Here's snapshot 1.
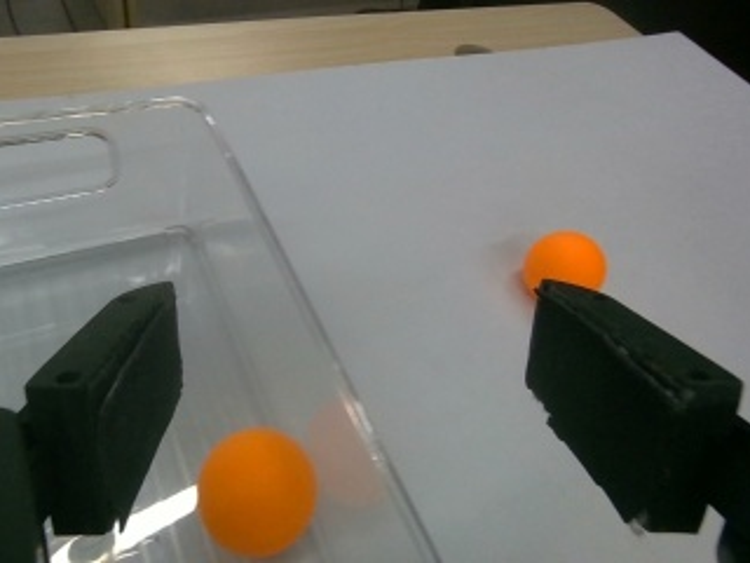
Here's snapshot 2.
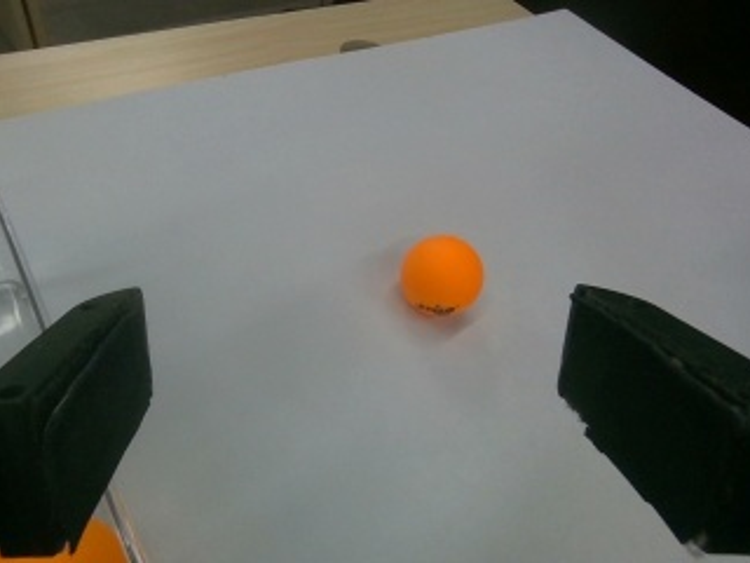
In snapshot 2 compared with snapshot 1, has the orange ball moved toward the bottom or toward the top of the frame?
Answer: toward the top
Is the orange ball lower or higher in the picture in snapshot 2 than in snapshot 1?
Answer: higher
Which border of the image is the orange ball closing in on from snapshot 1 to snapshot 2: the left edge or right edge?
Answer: right edge
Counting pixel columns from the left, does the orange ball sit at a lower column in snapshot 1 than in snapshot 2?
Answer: yes
